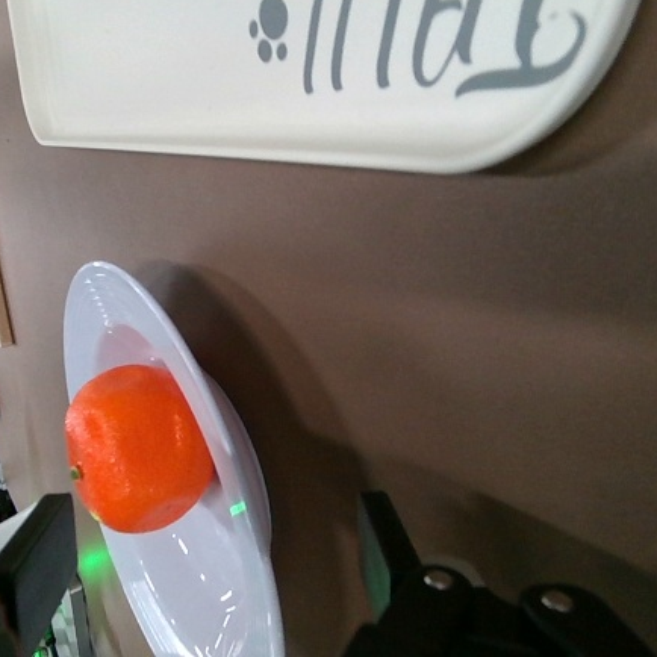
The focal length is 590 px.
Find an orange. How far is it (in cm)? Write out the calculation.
Location: (141, 463)
Edge pixels: (102, 372), (165, 525)
Size in pixels = √((165 − 102)² + (525 − 372)²) = 165 px
Real size ≈ 7.2 cm
Distance = focal length × real size / size in pixels = 590 × 7.2 / 165 = 25.7 cm
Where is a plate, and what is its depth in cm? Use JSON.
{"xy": [196, 577], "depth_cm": 29.5}
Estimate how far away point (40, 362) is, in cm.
61.4
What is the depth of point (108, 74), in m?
0.286
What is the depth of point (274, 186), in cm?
19.4
